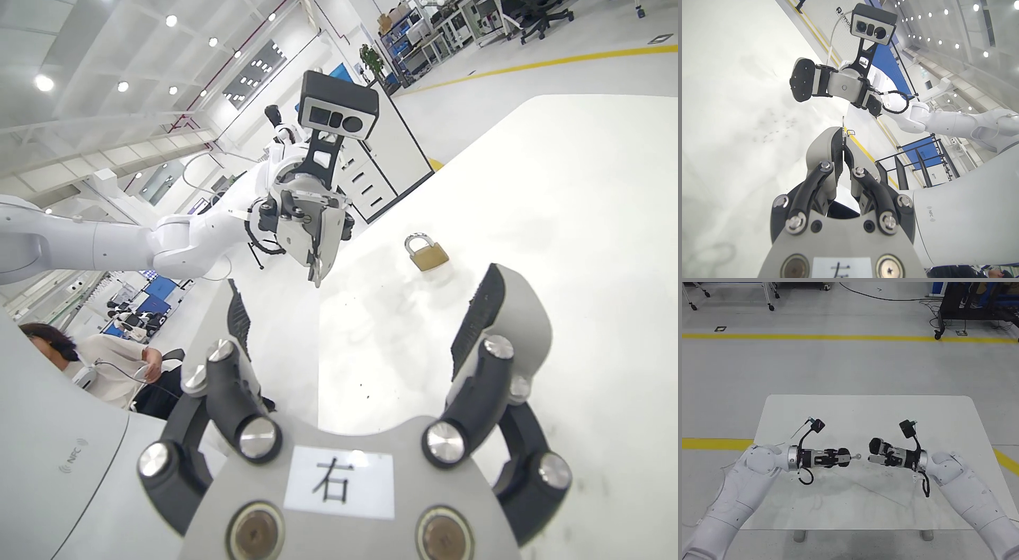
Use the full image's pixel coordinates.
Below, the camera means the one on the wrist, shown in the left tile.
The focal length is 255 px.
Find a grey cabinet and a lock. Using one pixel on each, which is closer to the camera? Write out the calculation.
Grey cabinet: at (371, 180), depth ≈ 199.5 cm
Lock: at (426, 256), depth ≈ 35.9 cm
Comparison: 35.9 < 199.5
Closer to the camera: lock
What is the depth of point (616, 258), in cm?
20.8
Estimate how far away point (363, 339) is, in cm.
37.2
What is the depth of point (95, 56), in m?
2.954
